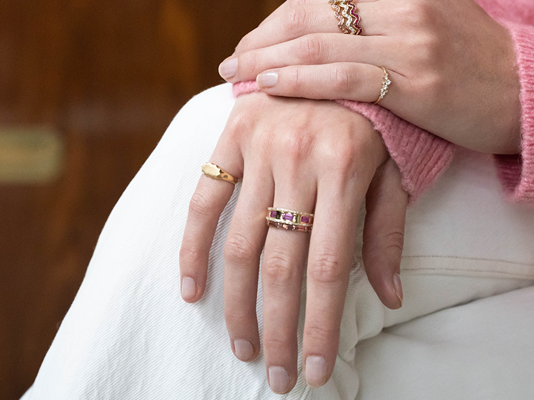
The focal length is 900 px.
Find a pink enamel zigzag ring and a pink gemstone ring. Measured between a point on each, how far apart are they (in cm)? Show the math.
Pink enamel zigzag ring: pixel (346, 16), depth ~ 41.6 cm
Pink gemstone ring: pixel (289, 219), depth ~ 38.0 cm
Gap in the image plane ~ 9.4 cm
Depth gap = 41.6 - 38.0 = 3.6 cm
Straight-line distance = sqrt(gap in the image plane**2 + depth gap**2) = sqrt(9.4**2 + 3.6**2) = 10.1 cm
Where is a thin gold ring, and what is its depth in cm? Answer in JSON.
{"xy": [217, 173], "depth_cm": 39.1}
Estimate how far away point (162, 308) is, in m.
0.39
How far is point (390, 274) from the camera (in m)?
0.39
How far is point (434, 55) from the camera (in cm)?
40.6
